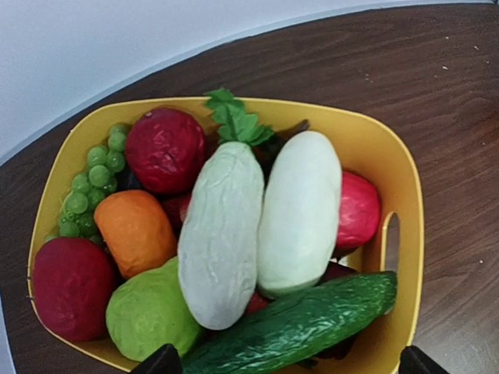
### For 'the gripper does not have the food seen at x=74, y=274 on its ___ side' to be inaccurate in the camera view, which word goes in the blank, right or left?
left

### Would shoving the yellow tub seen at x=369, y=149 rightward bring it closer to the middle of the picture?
no

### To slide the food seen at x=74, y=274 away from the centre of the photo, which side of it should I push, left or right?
right

